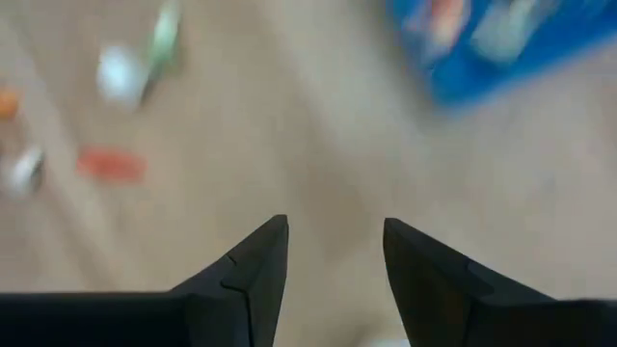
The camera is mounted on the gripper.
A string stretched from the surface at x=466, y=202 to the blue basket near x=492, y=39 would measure 4 inches.
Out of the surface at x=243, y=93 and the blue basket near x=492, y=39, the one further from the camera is the surface at x=243, y=93.
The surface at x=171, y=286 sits 10 inches from the camera.
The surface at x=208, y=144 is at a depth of 9 inches.
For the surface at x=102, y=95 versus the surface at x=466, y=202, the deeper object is the surface at x=102, y=95.
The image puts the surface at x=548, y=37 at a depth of 6 inches.
